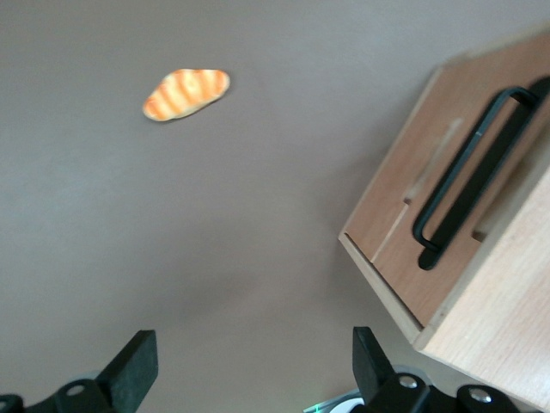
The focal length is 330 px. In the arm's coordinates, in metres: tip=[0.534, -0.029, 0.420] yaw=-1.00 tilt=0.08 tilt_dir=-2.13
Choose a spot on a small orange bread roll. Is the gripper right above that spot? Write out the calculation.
Small orange bread roll: pixel (186, 90)
Going straight down, the gripper lands at: (260, 183)
Gap right in the picture: about -0.111 m
Gap up in the picture: about 0.150 m
Picture right, in the arm's axes = (cos(yaw), sin(yaw)) = (cos(-1.00), sin(-1.00)) = (0.540, -0.841)
Picture up, in the arm's axes = (-sin(yaw), cos(yaw)) = (0.841, 0.540)
Move = gap right * picture right + gap up * picture up = -0.111 * (0.540, -0.841) + 0.150 * (0.841, 0.540) = (0.066, 0.174) m
Target = tip + move = (0.534, -0.029) + (0.066, 0.174) = (0.600, 0.145) m
Distance to move = sqrt(0.066^2 + 0.174^2) = 0.186 m
Lined up (within 0.02 m)? 0.186 >= 0.02, so no
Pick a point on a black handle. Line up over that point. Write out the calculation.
Black handle: pixel (529, 101)
Going straight down, the gripper lands at: (260, 183)
Gap right in the picture: about 0.248 m
Gap up in the picture: about 0.112 m
Picture right, in the arm's axes = (cos(yaw), sin(yaw)) = (cos(-1.00), sin(-1.00)) = (0.540, -0.841)
Picture up, in the arm's axes = (-sin(yaw), cos(yaw)) = (0.841, 0.540)
Move = gap right * picture right + gap up * picture up = 0.248 * (0.540, -0.841) + 0.112 * (0.841, 0.540) = (0.228, -0.148) m
Target = tip + move = (0.534, -0.029) + (0.228, -0.148) = (0.762, -0.177) m
Distance to move = sqrt(0.228^2 + (-0.148)^2) = 0.272 m
Already lined up (within 0.02 m)? 0.272 >= 0.02, so no
